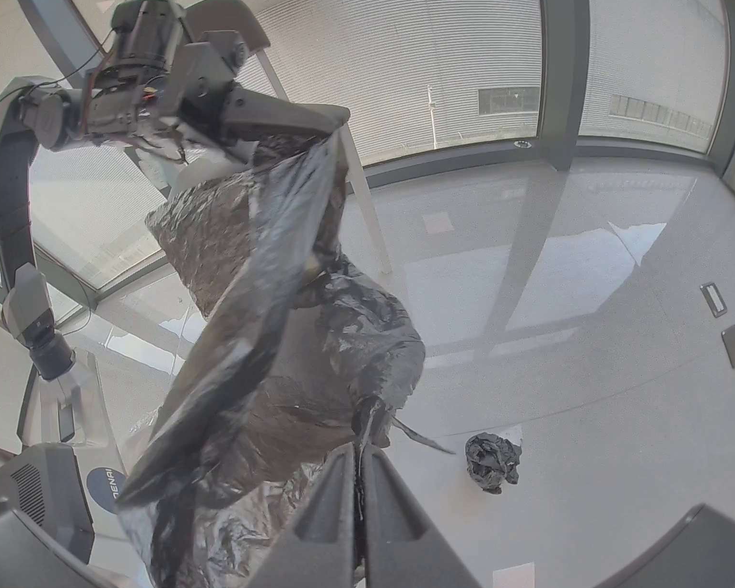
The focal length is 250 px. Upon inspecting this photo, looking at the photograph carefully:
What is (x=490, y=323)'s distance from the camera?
1.815ft

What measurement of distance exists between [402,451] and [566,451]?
34.4 centimetres

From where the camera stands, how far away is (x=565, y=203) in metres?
0.70

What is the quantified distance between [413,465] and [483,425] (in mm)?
166

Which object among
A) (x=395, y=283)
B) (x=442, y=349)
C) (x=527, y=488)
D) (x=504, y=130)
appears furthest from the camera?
(x=504, y=130)

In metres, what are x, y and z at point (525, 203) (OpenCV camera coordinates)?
(0.529, -0.312, 0.738)

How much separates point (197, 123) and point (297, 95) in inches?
34.20

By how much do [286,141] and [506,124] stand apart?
42.41 inches

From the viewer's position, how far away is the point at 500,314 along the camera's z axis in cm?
55.9

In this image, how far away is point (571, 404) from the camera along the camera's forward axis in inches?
15.82

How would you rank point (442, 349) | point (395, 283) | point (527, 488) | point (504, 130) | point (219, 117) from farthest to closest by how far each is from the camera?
point (504, 130), point (395, 283), point (442, 349), point (527, 488), point (219, 117)

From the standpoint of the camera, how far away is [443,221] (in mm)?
776

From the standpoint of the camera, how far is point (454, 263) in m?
0.68

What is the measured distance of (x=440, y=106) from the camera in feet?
2.59

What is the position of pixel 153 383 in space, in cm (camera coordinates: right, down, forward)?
(-80.9, 32.3, 70.2)

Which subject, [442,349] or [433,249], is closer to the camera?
[442,349]

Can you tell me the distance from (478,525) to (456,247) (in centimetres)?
68.3

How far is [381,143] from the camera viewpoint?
90.7cm

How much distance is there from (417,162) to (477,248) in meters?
0.45

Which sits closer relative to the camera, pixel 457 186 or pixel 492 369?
pixel 492 369

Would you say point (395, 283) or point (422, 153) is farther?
point (422, 153)

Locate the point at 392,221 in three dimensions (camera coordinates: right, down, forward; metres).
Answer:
(0.085, -0.249, 0.836)

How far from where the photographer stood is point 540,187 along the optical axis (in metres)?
0.76
